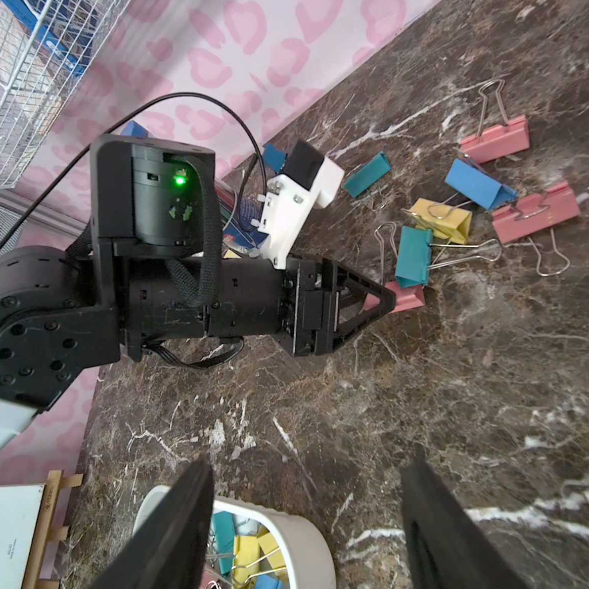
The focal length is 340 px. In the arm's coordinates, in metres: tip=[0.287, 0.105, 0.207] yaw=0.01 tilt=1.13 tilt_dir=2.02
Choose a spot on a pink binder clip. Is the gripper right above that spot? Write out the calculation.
Pink binder clip: at (498, 141)
Where the gripper would land: (501, 486)
Gap right in the image ~ 0.062 m
Gap up in the image ~ 0.234 m
Image right, in the arm's axes = (cos(yaw), sin(yaw)) = (cos(0.01), sin(0.01)) = (1.000, 0.010)
Image up, in the arm's axes = (-sin(yaw), cos(yaw)) = (-0.010, 1.000)
Move = gap right * image right + gap up * image up = 0.062 * (1.000, 0.010) + 0.234 * (-0.010, 1.000) = (0.060, 0.235) m
Target = tip + move = (0.287, 0.105) + (0.060, 0.235) = (0.347, 0.340) m
Distance to move = sqrt(0.060**2 + 0.235**2) = 0.243 m
Lined up (within 0.02 m)? 0.243 >= 0.02, so no
